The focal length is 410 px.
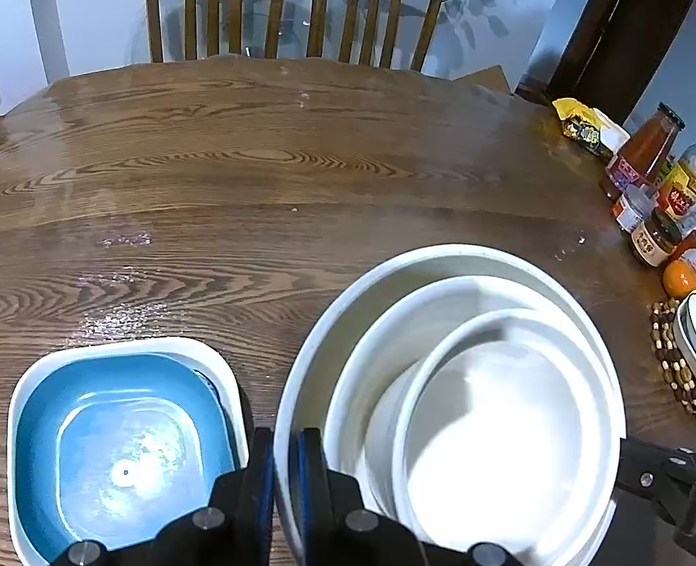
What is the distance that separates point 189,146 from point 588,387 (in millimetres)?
389

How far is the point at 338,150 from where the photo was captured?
411 mm

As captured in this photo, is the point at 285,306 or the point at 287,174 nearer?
the point at 285,306

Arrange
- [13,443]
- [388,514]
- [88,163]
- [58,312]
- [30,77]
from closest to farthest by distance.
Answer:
[388,514], [13,443], [58,312], [88,163], [30,77]

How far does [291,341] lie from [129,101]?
0.379m

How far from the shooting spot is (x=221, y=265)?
29.5 cm

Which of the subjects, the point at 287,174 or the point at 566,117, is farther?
the point at 566,117

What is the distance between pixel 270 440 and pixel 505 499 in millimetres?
85

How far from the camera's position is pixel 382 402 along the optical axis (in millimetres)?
114

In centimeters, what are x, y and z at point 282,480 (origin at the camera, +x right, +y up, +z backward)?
(-1.7, -5.3, -9.9)

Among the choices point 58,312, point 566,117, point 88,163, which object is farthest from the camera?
point 566,117

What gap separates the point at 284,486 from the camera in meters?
0.099

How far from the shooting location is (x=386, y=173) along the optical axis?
0.406 m

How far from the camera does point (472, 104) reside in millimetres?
574

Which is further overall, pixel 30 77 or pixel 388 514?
pixel 30 77

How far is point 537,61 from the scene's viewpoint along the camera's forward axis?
2852mm

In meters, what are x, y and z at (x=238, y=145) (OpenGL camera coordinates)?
(-0.107, 0.142, -0.386)

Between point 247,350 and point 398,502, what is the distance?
0.185 metres

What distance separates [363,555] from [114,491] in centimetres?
18.2

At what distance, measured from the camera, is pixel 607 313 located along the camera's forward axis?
14.72 inches

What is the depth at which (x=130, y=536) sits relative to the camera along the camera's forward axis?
0.163 meters

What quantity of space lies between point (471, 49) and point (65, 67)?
1481 mm

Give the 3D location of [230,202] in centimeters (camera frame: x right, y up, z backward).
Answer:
(-9.9, 7.1, -33.5)
